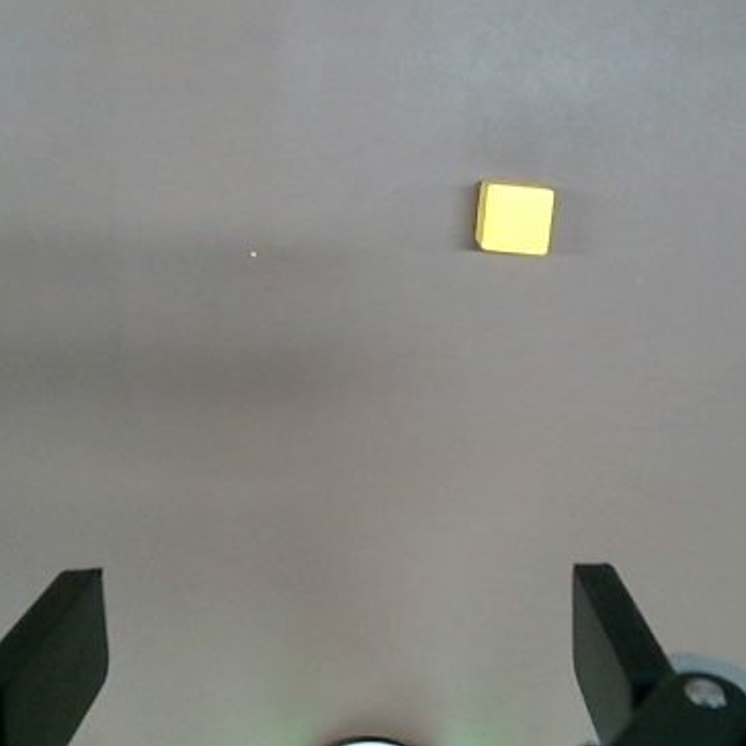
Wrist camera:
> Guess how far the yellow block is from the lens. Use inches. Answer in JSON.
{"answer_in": 23}
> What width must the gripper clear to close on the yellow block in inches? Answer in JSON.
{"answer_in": 2}
